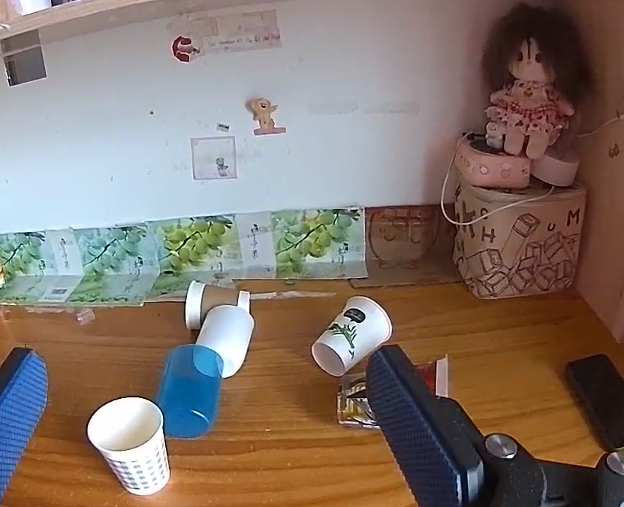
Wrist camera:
From the viewpoint of this photo, the blue plastic cup at (191, 390) is nineteen inches away.
The distance from the camera to the leaf-printed paper cup at (352, 332) is twenty-two inches.
From the lens, the doll at (529, 86) is about twenty-three inches away.
The straight-line distance between the spot at pixel (190, 53) and the blue plastic cup at (191, 390) is nineteen inches.
The z-distance from the camera to the brown cup at (213, 300) is twenty-four inches.
